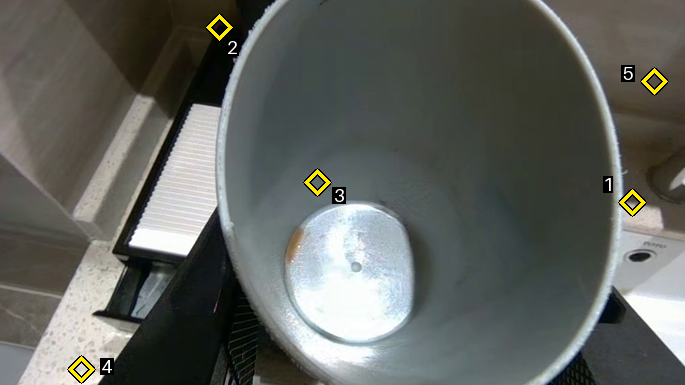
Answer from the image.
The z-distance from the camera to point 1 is 18 in.
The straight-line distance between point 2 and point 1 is 18 in.
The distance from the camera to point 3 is 6 in.
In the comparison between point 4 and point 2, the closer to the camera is point 4.
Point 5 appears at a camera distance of 17 in.
